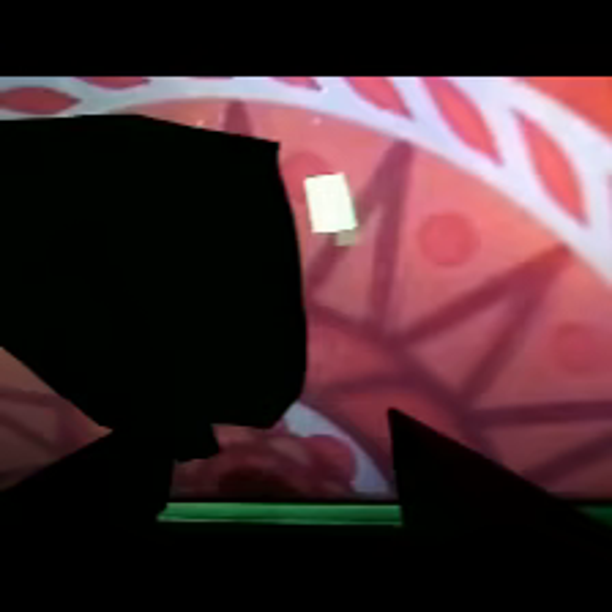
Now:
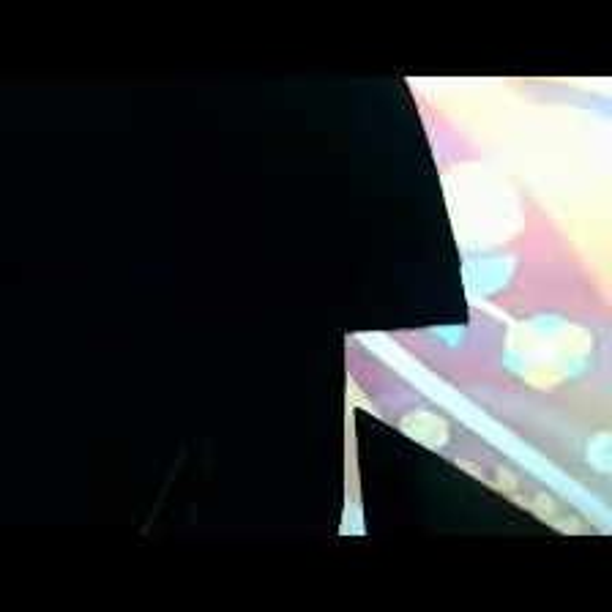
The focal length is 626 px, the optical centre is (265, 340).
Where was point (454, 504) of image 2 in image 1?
on the gripper
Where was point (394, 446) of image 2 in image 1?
on the gripper
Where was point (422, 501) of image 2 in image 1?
on the gripper
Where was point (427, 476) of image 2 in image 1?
on the gripper
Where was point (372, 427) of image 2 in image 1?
on the gripper
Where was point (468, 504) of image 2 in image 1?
on the gripper
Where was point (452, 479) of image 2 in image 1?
on the gripper
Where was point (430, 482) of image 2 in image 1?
on the gripper
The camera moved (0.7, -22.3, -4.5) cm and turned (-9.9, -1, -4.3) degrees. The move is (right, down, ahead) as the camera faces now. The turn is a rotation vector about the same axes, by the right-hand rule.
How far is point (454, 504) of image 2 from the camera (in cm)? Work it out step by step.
Same point in image 1: it moves with the camera, so can't triangulate
Depth: about 11.0 cm
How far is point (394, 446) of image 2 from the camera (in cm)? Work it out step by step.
Same point in image 1: it moves with the camera, so can't triangulate
Depth: about 13.8 cm
